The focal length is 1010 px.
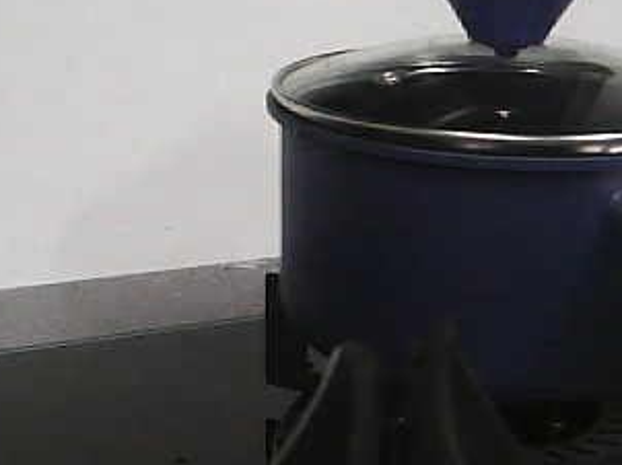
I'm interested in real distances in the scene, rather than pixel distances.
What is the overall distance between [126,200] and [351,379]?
0.52 meters

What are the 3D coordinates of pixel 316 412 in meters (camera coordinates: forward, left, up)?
(0.096, -0.001, -0.016)

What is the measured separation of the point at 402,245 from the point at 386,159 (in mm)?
27

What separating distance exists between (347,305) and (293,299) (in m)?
0.03

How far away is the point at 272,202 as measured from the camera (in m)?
0.63

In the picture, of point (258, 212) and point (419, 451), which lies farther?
point (258, 212)

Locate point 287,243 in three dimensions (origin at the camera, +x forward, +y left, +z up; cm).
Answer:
(35.6, 0.8, -0.4)

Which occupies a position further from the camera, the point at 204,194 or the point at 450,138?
the point at 204,194

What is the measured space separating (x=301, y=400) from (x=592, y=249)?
0.617 feet

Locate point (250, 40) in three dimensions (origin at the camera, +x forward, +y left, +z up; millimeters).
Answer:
(591, 36, 113)

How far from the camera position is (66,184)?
1.943 ft

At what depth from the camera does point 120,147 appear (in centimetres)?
59.3

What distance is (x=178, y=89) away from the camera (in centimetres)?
59.0

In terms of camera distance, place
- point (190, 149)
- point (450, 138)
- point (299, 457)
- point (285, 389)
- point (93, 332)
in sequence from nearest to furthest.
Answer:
1. point (299, 457)
2. point (450, 138)
3. point (285, 389)
4. point (93, 332)
5. point (190, 149)

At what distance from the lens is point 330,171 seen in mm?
317

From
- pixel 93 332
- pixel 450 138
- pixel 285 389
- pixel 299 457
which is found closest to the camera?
pixel 299 457

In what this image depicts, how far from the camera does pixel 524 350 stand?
0.30 metres

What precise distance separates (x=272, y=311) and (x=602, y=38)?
34.1 centimetres

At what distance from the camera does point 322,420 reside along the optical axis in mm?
94

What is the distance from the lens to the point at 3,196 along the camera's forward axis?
1.920ft

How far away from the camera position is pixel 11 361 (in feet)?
1.65
